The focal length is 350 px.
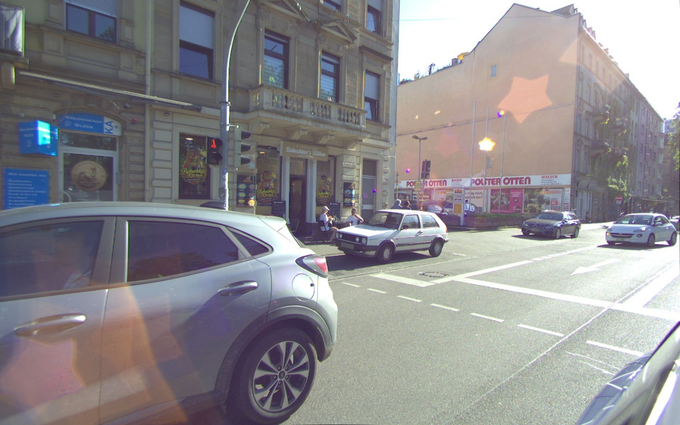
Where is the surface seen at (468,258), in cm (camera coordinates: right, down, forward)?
(413, 149, 1094)

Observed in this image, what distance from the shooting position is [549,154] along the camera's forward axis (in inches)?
1371

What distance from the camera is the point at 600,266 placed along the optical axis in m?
9.59

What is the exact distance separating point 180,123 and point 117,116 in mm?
1523

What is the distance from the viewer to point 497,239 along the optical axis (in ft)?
53.8

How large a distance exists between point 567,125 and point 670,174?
65769mm

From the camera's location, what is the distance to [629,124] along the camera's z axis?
45989 mm

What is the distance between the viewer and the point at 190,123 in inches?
403

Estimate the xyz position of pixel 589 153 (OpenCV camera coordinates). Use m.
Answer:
(26.11, -5.41, 36.16)

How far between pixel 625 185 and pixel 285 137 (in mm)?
50932

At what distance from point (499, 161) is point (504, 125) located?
148 inches

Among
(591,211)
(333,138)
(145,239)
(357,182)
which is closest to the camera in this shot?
(145,239)

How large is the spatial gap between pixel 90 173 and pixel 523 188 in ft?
125

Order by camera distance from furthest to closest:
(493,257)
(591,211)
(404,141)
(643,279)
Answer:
(404,141)
(591,211)
(493,257)
(643,279)

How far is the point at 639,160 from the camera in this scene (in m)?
51.3

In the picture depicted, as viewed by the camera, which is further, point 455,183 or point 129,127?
point 455,183

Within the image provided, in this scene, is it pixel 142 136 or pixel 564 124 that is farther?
pixel 564 124

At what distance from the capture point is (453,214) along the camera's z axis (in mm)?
22117

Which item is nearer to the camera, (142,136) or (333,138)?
(142,136)

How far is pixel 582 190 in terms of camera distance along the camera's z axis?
35.2 metres

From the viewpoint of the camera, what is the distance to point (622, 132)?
44408 millimetres

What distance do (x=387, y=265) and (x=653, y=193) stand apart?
233ft

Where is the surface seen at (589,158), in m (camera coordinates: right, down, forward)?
(26.15, -4.91, 36.21)
